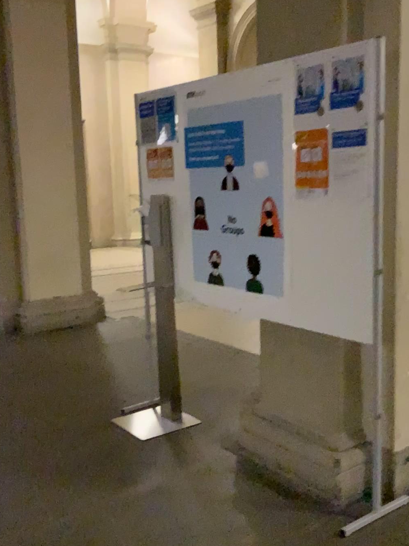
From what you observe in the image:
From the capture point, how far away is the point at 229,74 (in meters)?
3.22

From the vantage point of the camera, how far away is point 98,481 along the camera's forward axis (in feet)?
10.2

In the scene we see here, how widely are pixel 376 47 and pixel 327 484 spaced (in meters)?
1.86

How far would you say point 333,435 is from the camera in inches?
114

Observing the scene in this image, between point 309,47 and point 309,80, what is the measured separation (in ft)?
0.62

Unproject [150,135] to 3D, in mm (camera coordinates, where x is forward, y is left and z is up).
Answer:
(3753, 310, 789)

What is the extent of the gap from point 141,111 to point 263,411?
1.84 m

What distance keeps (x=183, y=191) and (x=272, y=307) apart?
902 millimetres

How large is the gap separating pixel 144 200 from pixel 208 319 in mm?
1330

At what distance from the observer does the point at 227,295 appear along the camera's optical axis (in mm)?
3358

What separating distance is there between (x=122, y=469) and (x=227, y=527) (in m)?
0.75

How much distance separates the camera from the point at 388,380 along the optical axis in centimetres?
281

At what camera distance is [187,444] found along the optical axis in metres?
3.53

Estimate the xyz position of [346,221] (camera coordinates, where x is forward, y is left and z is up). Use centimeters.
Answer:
(266, -59, 21)

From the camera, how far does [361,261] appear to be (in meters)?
2.65

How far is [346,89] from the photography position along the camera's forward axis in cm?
258

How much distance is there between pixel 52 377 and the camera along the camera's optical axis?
4.73 meters

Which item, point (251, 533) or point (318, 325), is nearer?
point (251, 533)

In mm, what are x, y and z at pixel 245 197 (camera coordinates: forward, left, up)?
(3175, -200, 372)
